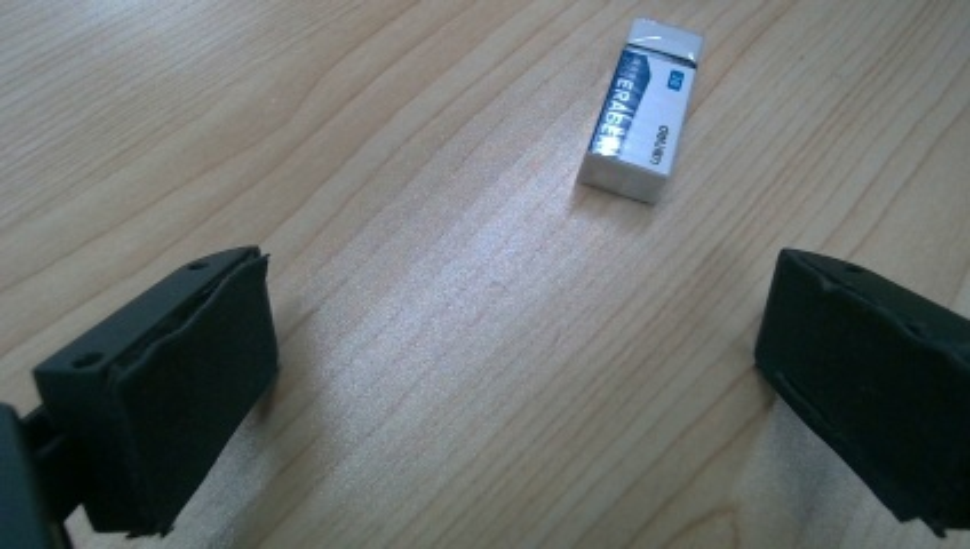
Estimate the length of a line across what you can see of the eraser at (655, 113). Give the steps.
Physical size ≈ 1.7 cm
Opposite edges: (606, 97), (682, 123)
Size in the image = √((682 - 606)² + (123 - 97)²) = 80 px
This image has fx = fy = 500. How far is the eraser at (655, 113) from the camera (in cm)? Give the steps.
Distance = focal length × physical size / size in the image = 500 × 1.7 / 80 = 10.6 cm
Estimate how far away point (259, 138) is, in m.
0.115
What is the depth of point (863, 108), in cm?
12.2
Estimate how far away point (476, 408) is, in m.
0.093
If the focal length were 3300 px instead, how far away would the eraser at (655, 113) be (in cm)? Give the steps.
Distance = focal length × physical size / size in the image = 3300 × 1.7 / 80 = 70.1 cm
